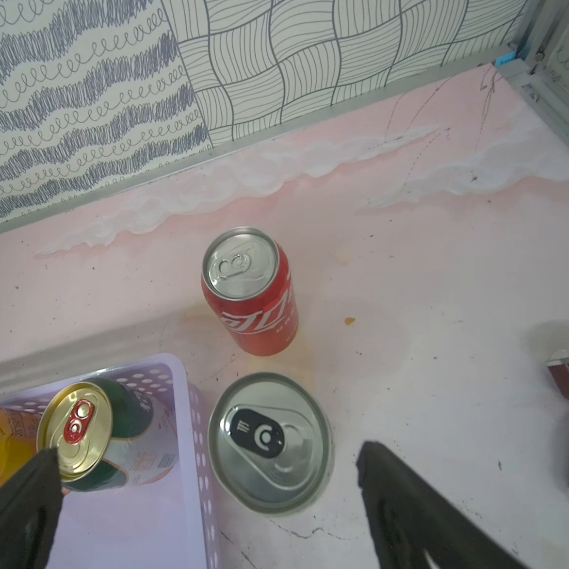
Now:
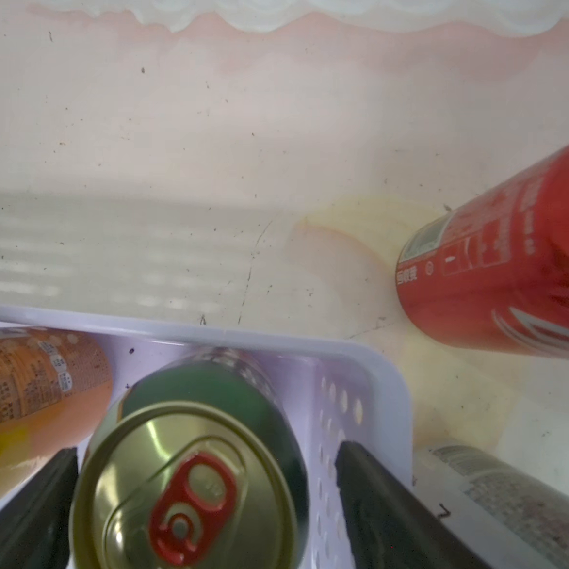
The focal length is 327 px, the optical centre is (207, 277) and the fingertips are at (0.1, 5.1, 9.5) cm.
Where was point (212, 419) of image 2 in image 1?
[86, 387]
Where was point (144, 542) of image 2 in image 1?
[63, 439]
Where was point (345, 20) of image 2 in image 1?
[187, 214]
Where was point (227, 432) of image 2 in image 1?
[90, 389]
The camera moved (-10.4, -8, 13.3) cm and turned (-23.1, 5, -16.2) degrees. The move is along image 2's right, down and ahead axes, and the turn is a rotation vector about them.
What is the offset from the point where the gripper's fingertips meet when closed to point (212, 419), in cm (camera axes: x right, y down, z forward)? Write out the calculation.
Same point in image 1: (86, 387)
Lens distortion: small
Without the rotation = (86, 387) rotated by (23.1, -5, 16.2) degrees = (49, 212)
Disparity in y = 212 - 419 = -207 px
Pixels from centre = 212 - 277 = -65 px
Depth = (focal length · move down - pixels from centre · move ahead) / disparity = (327 · (-8) - (-65) · 13.3) / (-207) = (-2616 - (-864.5)) / (-207) = -1751.5 / (-207) = 8.5 cm
Right of the camera ≈ 0.1 cm
Down from the camera ≈ 3.5 cm
From the fingertips = (right, down, depth) - fingertips = (0.1, 3.5, 8.5) - (0.1, 5.1, 9.5) = (0.0, -1.6, -1.0) cm
If I closed now, would that point be between the fingertips? no
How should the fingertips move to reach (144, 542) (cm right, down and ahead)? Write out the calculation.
Same point in image 1: (63, 439)
Lens distortion: small
Without the rotation = (63, 439) rotated by (23.1, -5, 16.2) degrees = (21, 254)
Disparity in y = 254 - 542 = -288 px
Pixels from centre = 254 - 277 = -23 px
Depth = (focal length · move down - pixels from centre · move ahead) / disparity = (327 · (-8) - (-23) · 13.3) / (-288) = (-2616 - (-305.9)) / (-288) = -2310.1 / (-288) = 8.0 cm
Right of the camera ≈ -1.5 cm
Down from the camera ≈ 6.1 cm
From the fingertips = (right, down, depth) - fingertips = (-1.5, 6.1, 8.0) - (0.1, 5.1, 9.5) = (-1.6, 1.0, -1.5) cm
If I closed now, would that point be between the fingertips? yes
